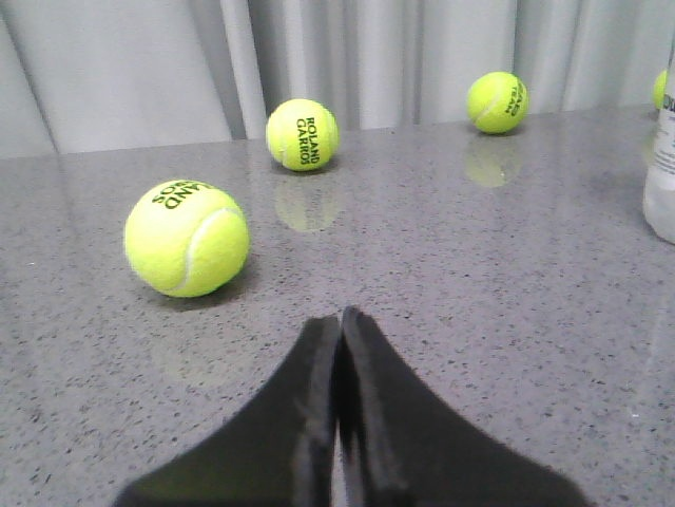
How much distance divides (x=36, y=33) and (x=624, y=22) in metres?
0.68

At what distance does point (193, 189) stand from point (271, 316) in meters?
0.08

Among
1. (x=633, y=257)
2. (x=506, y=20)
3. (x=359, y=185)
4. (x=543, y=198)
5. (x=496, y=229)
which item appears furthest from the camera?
(x=506, y=20)

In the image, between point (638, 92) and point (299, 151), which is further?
point (638, 92)

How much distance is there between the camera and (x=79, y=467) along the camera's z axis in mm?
204

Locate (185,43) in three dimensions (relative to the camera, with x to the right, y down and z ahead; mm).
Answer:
(-168, -204, 572)

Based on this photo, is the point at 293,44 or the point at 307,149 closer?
the point at 307,149

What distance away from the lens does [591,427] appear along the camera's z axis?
0.682 feet

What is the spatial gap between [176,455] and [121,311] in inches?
4.76

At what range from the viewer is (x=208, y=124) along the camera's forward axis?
2.015 feet

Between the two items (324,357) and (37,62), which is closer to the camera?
(324,357)

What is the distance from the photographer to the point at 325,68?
2.047 feet

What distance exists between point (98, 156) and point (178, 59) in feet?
0.47

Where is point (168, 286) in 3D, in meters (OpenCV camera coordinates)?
(-0.095, 0.032, 0.289)

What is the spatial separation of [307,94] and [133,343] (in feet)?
1.35

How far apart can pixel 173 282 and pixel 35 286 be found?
11.5 cm

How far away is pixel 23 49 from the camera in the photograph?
559 mm

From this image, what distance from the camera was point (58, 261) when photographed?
365 mm

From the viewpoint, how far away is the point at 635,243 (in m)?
0.34

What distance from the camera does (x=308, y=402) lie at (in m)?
0.08

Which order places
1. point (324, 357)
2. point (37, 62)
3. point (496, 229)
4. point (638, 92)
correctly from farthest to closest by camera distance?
point (638, 92), point (37, 62), point (496, 229), point (324, 357)

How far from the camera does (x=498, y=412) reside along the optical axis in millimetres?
217

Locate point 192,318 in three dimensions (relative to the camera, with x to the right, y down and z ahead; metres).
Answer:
(-0.082, 0.050, 0.291)
